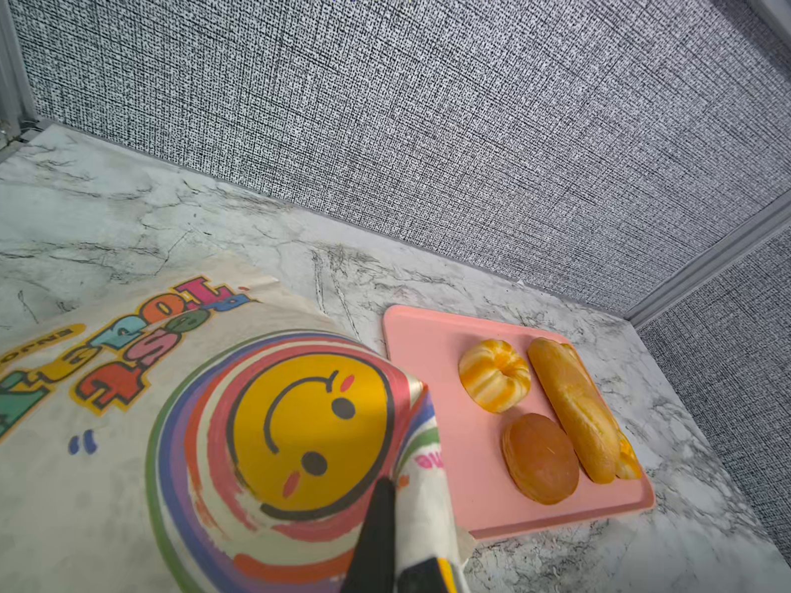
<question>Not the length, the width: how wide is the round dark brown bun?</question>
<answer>about 8.4 cm</answer>
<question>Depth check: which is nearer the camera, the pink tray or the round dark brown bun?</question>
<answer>the round dark brown bun</answer>
